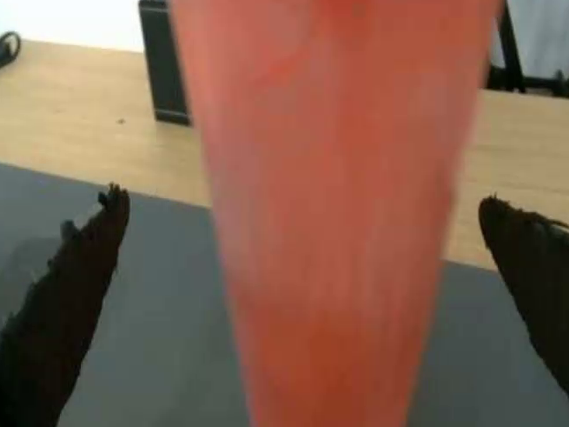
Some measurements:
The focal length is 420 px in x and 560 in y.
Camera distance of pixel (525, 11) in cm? 235.3
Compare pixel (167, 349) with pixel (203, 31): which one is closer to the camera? pixel (203, 31)
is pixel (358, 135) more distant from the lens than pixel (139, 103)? No
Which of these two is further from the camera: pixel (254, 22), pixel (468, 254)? pixel (468, 254)
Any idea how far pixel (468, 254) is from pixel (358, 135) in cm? 23.4
